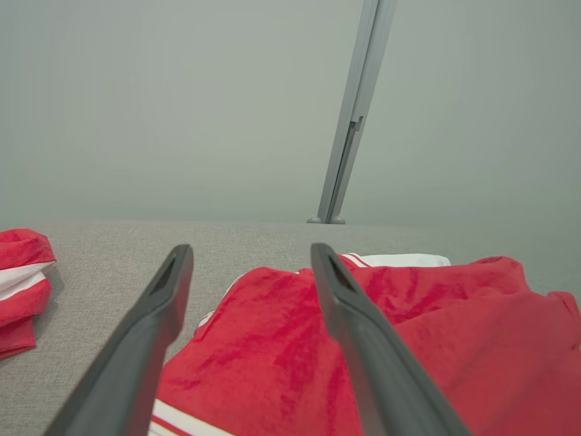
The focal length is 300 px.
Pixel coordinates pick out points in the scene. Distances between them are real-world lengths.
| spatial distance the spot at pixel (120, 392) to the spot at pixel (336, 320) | 5.3 cm |
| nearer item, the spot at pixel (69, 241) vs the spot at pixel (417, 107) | The spot at pixel (69, 241) |
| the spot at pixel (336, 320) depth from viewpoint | 8.1 cm |
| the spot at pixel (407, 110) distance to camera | 70.0 cm |
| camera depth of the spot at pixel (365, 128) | 70.0 cm |
